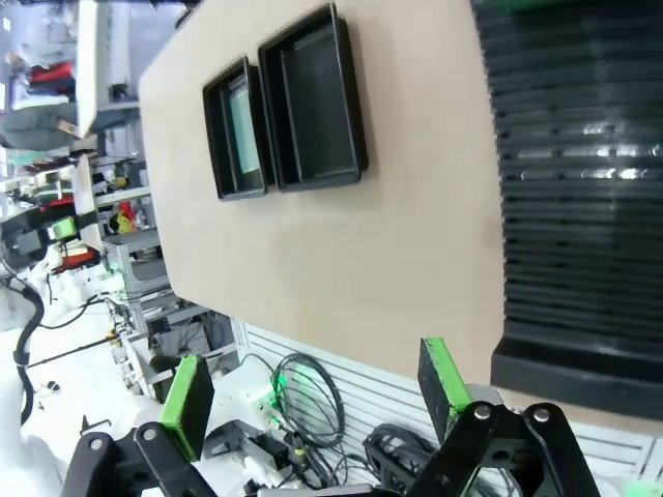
Is the spot at pixel (227,350) more in the foreground than the spot at pixel (24,227)? Answer: no
What's the depth to the spot at pixel (207,52)? Answer: approx. 0.554 m
I'm wondering how far the spot at pixel (227,350) is from the spot at pixel (287,205). Answer: approx. 2.414 m
The spot at pixel (341,134) farther than the spot at pixel (600,201) by? Answer: approx. 0.181 m
